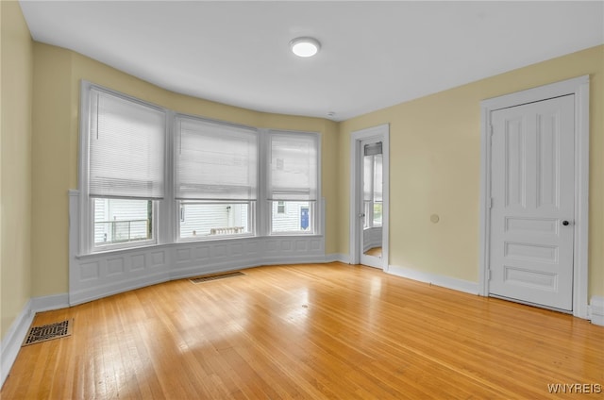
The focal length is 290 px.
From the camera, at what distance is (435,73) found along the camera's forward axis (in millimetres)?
3723

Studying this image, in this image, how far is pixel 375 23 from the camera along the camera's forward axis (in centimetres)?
268

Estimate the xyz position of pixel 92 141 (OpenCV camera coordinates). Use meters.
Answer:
(-2.54, -0.70, 3.51)

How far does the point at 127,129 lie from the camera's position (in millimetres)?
3881

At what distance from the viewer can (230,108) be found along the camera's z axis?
17.0 feet

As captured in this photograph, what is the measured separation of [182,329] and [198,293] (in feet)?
3.57

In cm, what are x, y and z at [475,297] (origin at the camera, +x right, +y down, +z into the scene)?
(227, 128, 379)

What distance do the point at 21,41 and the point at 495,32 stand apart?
4.43 metres

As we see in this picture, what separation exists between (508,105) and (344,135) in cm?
291

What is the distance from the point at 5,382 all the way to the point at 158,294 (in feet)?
5.97

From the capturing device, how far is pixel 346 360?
227cm

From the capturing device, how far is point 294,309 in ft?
10.9

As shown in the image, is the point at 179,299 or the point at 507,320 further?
the point at 179,299

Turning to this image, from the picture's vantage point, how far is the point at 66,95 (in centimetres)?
329

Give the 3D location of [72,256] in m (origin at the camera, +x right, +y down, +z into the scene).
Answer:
(-2.64, 0.64, 3.32)

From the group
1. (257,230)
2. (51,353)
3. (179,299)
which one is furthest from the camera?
(257,230)

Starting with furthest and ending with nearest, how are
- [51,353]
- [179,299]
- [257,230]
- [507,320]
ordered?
[257,230] > [179,299] > [507,320] > [51,353]

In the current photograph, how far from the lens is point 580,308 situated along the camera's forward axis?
10.2 feet

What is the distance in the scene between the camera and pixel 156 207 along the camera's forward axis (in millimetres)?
4355

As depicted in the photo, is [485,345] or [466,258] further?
[466,258]

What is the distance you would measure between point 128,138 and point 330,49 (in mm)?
2860

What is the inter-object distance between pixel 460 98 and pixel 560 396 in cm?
357

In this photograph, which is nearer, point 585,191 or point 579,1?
point 579,1
